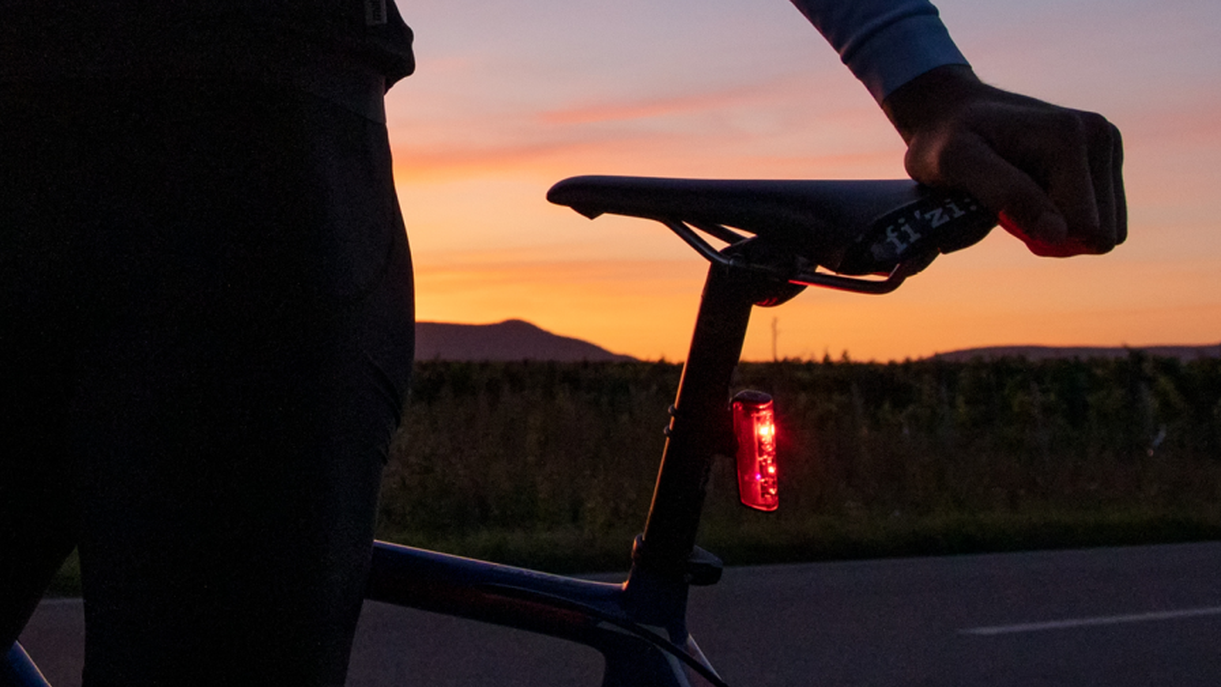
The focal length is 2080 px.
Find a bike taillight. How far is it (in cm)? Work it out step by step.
Pixel: (756, 449)
Endpoints: (752, 392), (761, 509)
Apparent size = sqrt((761 - 752)**2 + (509 - 392)**2) = 117 px
True size ~ 7.4 cm
Depth = focal length * true size / apparent size = 2080 * 7.4 / 117 = 131.6 cm
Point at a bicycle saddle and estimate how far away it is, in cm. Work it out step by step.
Pixel: (779, 208)
Endpoints: (546, 196), (991, 225)
Apparent size = sqrt((991 - 546)**2 + (225 - 196)**2) = 446 px
True size ~ 25.7 cm
Depth = focal length * true size / apparent size = 2080 * 25.7 / 446 = 119.9 cm
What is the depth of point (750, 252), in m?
1.235
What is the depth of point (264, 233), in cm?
109.3
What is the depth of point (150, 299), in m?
1.086
